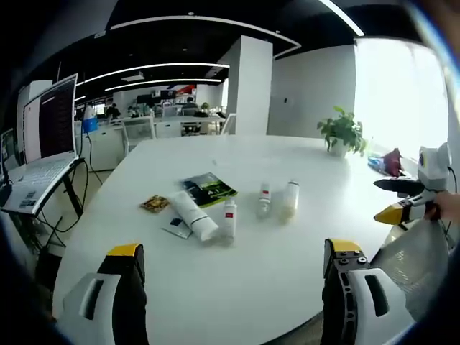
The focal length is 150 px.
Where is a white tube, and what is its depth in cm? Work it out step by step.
Pixel: (191, 215)
Edges: (184, 223), (200, 208)
Span in pixels = sqrt((200 - 184)^2 + (223 - 208)^2) = 22 px
Actual span: about 4.4 cm
Depth = focal length * actual span / span in pixels = 150 * 4.4 / 22 = 30.0 cm
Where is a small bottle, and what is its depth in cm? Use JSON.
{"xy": [264, 200], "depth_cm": 34.9}
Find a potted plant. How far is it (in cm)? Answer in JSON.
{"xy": [342, 132], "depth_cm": 80.2}
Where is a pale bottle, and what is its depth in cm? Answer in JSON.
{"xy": [290, 200], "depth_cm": 33.8}
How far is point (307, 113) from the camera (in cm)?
268.6
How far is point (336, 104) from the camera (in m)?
2.05
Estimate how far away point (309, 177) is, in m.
0.55
